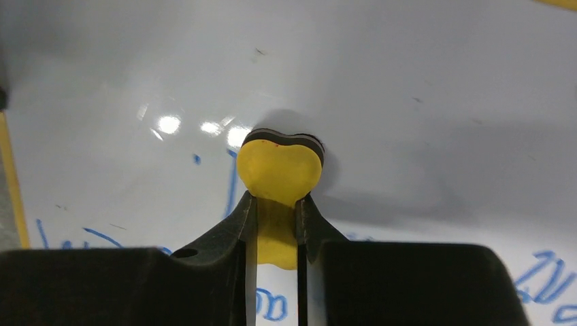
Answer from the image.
The yellow eraser at <279, 167>: less than 9.7 centimeters from camera?
Answer: No.
What depth would a depth sensor at the camera report for point <145, 186>?
Answer: About 16.4 centimeters.
Say the depth of point <533, 173>.
Answer: About 13.2 centimeters.
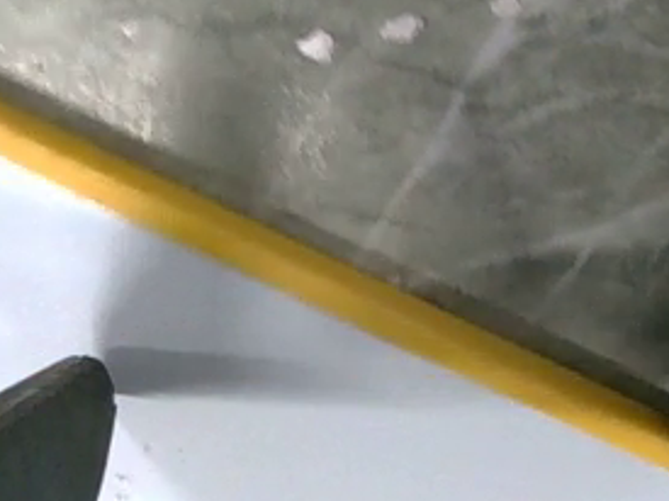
Point <200, 6>: less than 19 centimeters from camera?
Answer: Yes.
What depth would a depth sensor at the camera report for point <300, 122>?
Answer: About 13.8 centimeters.
Say the depth of point <443, 319>.
Answer: About 14.8 centimeters.
